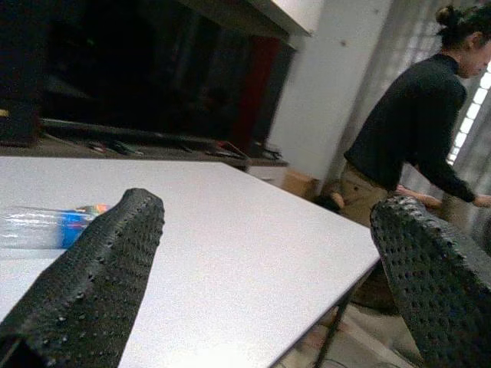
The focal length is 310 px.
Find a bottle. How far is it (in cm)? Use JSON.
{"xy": [47, 228], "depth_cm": 39.2}
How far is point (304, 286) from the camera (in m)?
0.494
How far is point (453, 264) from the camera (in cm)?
6.6
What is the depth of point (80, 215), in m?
0.412
